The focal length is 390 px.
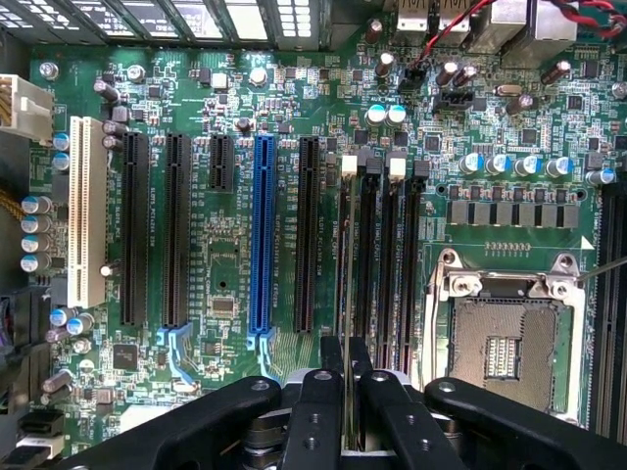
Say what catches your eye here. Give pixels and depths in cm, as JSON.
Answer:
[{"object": "ram", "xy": [347, 265], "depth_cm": 18.1}]

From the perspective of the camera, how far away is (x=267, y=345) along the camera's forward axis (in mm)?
176

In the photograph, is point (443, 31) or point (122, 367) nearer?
point (443, 31)

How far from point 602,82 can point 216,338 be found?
0.22 metres

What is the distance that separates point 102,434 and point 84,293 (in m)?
0.07

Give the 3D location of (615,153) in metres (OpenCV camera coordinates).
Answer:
(0.144, -0.041, 0.181)

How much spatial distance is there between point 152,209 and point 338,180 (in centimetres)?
9.0

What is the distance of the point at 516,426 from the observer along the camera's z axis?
85mm

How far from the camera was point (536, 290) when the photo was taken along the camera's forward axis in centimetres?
18.3

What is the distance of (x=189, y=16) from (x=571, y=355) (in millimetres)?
231

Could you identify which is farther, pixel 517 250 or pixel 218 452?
pixel 517 250

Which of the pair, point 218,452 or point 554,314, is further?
point 554,314

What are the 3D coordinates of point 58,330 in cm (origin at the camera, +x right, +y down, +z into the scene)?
(-11.9, 4.3, 17.8)

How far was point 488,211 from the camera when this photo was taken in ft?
0.58

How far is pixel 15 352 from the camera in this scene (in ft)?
0.47

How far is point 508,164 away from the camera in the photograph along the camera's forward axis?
17.5cm

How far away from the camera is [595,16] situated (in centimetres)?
17.2

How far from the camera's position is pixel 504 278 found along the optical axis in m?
0.18
